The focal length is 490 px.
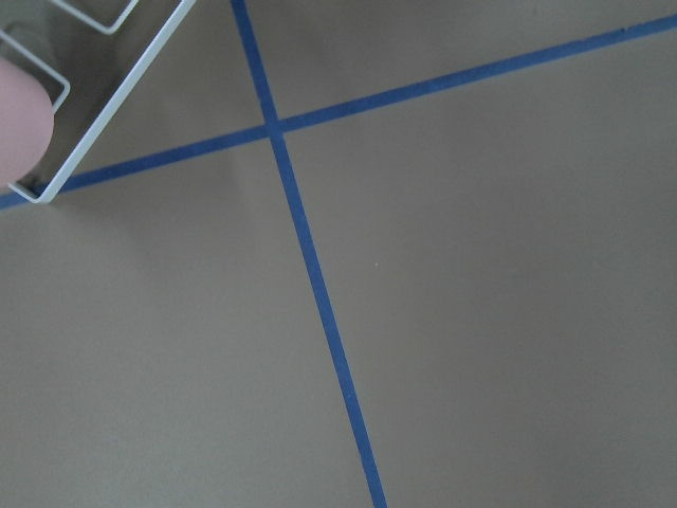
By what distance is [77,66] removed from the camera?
13.80 inches

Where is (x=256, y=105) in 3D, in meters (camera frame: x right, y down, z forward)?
(-0.060, -0.110, 0.357)

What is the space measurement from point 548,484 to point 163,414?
303mm

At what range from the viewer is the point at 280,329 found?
37.0 cm

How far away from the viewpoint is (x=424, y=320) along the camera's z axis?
1.223ft

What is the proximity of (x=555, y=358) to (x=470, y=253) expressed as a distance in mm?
106

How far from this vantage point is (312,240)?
0.37 meters

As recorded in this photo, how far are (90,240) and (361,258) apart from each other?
0.654 ft

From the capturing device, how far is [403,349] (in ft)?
1.23

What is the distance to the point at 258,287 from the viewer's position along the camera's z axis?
36.7 centimetres

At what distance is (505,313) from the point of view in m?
0.37

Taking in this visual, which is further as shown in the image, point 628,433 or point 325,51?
point 628,433

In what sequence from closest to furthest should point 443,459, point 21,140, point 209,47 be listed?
point 21,140, point 209,47, point 443,459

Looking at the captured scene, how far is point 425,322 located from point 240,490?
192 millimetres

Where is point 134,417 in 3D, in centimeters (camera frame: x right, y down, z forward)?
(-15.4, 12.1, 37.1)

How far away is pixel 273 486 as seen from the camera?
37.8cm

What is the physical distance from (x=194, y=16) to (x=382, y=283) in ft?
0.77

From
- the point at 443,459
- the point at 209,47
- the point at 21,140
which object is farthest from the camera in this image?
the point at 443,459

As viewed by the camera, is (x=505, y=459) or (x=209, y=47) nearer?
(x=209, y=47)

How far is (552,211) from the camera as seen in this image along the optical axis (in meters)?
0.37

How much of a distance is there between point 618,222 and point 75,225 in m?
0.40

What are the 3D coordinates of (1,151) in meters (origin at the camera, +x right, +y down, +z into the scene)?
(-0.186, -0.058, 0.269)
